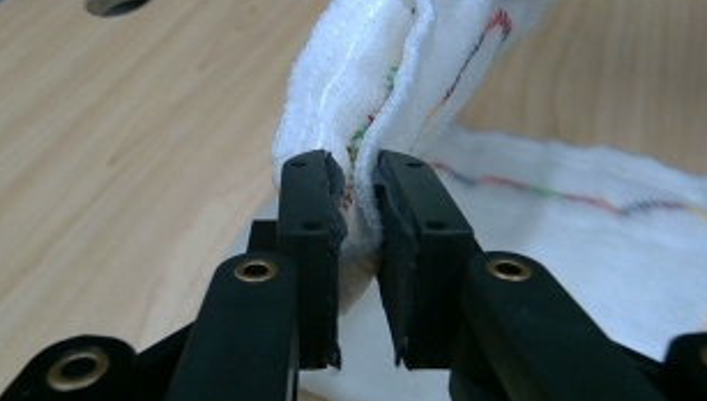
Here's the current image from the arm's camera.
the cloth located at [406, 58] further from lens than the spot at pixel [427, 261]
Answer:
Yes
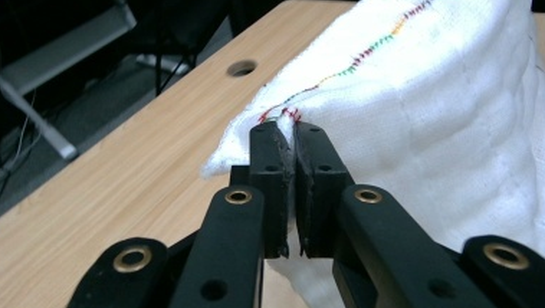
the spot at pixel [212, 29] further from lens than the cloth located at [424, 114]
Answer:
Yes
